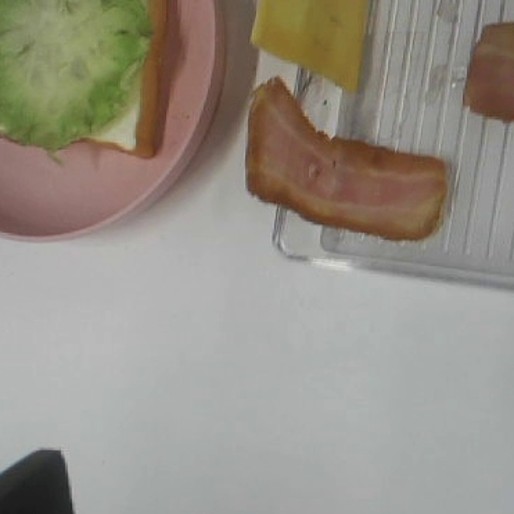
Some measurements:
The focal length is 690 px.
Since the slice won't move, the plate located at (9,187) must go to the right in the image to meet it.
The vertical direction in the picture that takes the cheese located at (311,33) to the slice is down.
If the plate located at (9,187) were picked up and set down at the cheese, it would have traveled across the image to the right.
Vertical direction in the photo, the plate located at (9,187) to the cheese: up.
